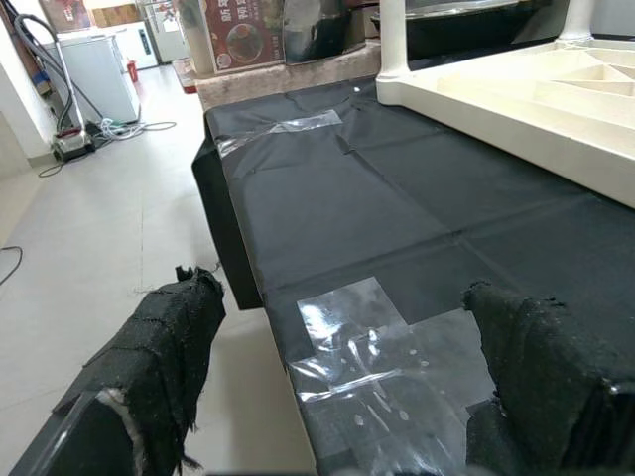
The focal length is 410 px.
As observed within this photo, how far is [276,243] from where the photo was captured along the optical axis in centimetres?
31.3

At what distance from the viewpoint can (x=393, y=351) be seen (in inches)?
8.31

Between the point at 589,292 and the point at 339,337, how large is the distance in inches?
5.61

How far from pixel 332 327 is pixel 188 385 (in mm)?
157

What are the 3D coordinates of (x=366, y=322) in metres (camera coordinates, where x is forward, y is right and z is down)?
(0.232, 0.026, 0.049)

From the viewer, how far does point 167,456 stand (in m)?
0.074

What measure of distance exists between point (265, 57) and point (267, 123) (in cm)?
50.5

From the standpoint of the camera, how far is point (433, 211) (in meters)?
0.322

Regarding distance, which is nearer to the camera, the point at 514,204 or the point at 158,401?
the point at 158,401

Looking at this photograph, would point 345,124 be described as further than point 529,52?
No

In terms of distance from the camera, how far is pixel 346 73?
3.443ft

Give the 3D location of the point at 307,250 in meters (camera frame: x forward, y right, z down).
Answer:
(0.300, -0.011, 0.010)

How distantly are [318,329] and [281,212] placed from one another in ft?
0.467

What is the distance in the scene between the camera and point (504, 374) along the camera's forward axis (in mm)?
87

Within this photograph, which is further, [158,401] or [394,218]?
[394,218]

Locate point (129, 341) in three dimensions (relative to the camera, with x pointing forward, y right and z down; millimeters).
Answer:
(71, -34, 19)

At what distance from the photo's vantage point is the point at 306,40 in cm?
98.4

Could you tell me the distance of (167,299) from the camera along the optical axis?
84 mm

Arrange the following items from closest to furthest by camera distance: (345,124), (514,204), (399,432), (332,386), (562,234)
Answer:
(399,432), (332,386), (562,234), (514,204), (345,124)

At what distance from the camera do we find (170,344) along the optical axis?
0.246ft

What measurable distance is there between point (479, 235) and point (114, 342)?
0.262 m

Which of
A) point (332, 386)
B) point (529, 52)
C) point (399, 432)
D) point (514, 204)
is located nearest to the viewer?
point (399, 432)

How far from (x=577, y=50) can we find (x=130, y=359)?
0.718 m
